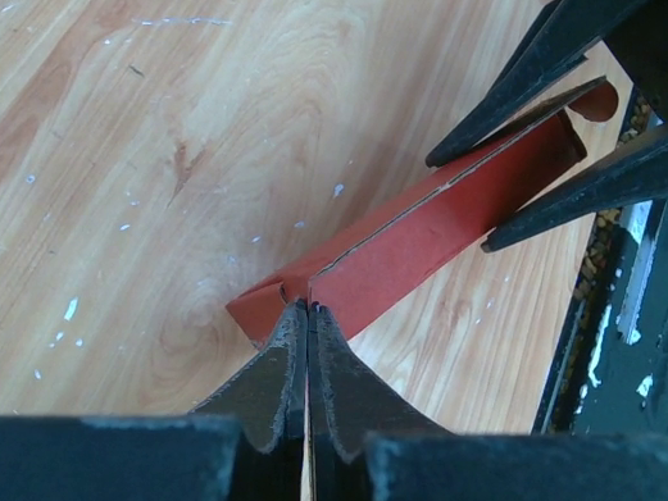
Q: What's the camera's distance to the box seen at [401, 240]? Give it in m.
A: around 0.166 m
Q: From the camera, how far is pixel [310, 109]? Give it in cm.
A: around 26.3 cm
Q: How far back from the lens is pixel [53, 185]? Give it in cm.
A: around 21.6 cm
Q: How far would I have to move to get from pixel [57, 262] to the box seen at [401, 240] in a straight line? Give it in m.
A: around 0.135 m
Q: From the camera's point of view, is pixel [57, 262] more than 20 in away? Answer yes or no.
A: no
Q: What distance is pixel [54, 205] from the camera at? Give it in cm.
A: around 21.4 cm
